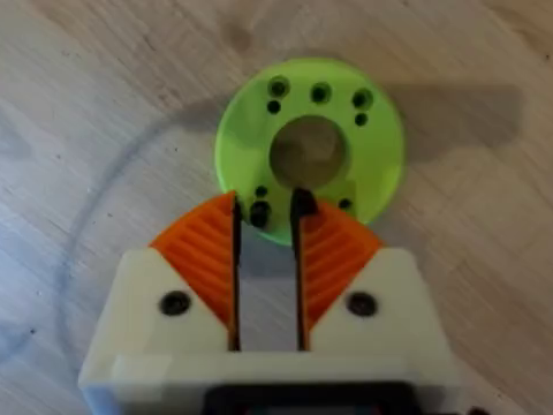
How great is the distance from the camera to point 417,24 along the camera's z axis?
0.707 feet

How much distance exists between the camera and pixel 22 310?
0.229m

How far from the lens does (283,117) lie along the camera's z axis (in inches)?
7.70

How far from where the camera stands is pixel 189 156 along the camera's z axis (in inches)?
8.67

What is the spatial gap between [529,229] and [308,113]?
0.456ft

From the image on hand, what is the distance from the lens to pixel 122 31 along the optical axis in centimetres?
21.0

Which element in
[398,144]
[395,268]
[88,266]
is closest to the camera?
[395,268]

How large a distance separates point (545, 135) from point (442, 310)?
0.108 meters

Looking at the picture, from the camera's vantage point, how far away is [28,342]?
0.761ft

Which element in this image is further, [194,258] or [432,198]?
[432,198]

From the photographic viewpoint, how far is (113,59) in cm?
21.2

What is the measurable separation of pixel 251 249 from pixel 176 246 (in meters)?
0.068

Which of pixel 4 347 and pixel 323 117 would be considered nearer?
pixel 323 117

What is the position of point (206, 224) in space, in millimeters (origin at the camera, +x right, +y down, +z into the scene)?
(-29, 7, 175)

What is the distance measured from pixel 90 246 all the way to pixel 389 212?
0.163 metres

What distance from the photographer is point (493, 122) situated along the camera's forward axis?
0.224 metres

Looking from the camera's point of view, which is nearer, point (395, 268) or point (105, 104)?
point (395, 268)

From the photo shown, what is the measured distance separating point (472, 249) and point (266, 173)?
122 mm

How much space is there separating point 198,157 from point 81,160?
2.45 inches

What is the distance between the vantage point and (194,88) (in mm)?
215

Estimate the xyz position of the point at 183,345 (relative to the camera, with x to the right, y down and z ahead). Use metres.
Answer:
(-0.028, 0.041, 0.125)

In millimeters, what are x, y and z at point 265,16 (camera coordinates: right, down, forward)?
(-6, -97, 212)

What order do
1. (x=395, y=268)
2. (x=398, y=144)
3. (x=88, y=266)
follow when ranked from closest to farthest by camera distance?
(x=395, y=268) < (x=398, y=144) < (x=88, y=266)
